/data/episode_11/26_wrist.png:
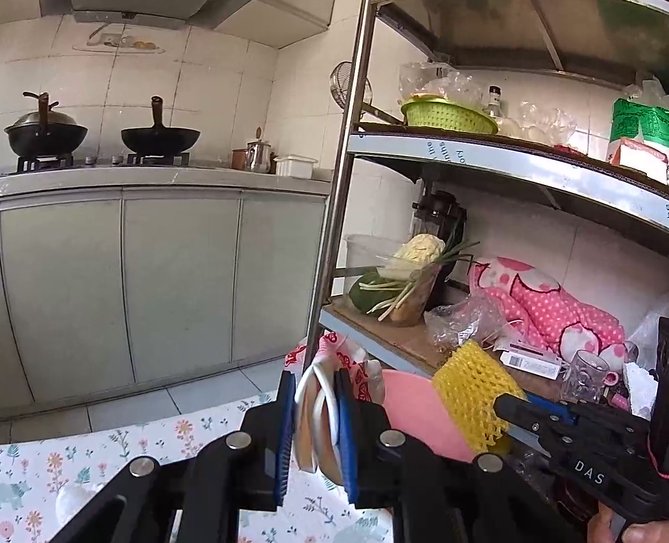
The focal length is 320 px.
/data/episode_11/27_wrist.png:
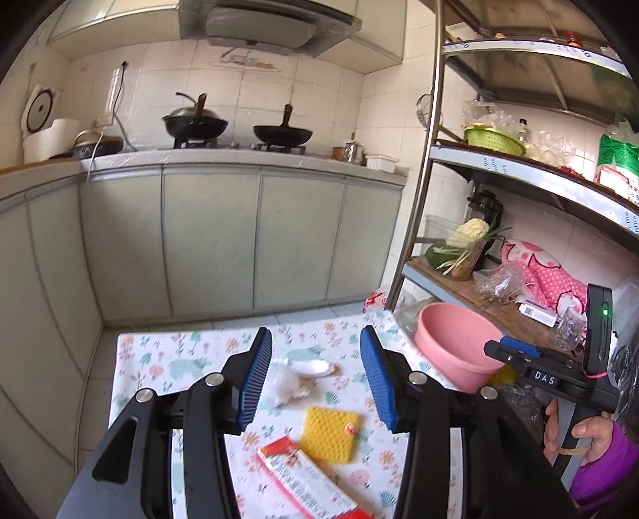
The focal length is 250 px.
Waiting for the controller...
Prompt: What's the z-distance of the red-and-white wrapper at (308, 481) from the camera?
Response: 17.3 centimeters

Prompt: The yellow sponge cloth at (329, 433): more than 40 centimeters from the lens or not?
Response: no

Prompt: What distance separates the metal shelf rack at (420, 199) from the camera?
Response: 70.0 centimeters

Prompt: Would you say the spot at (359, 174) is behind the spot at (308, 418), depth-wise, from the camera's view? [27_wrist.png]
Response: yes

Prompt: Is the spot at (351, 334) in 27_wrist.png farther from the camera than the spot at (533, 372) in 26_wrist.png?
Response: no

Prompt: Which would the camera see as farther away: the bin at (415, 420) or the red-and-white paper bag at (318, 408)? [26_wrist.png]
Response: the bin

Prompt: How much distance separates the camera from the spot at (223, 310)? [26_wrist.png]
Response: 108.0 centimeters

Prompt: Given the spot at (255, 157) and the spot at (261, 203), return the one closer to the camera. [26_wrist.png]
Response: the spot at (261, 203)

